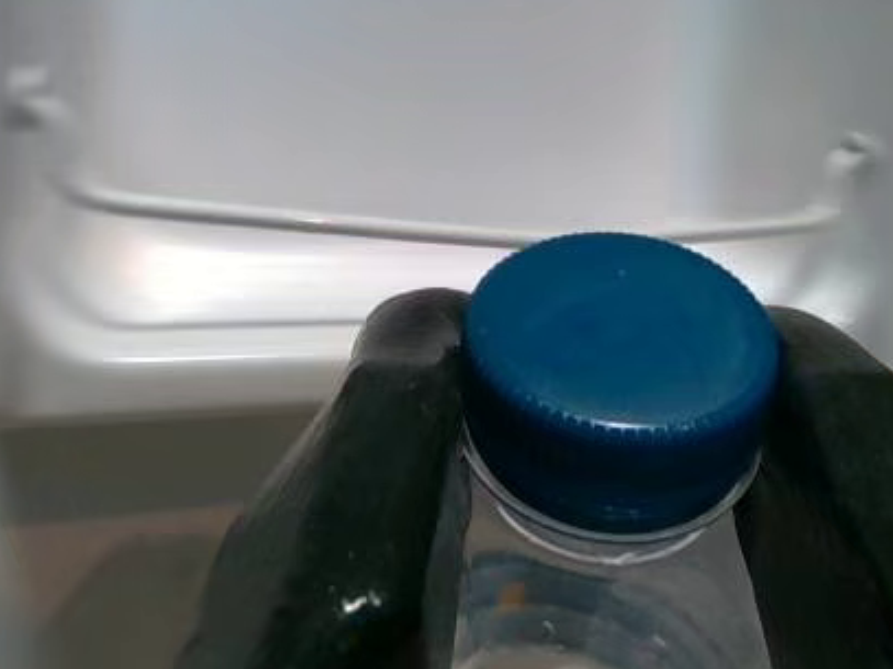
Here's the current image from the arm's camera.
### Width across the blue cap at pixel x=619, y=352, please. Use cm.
2.6 cm

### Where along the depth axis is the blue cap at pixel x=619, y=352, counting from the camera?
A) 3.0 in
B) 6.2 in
A)

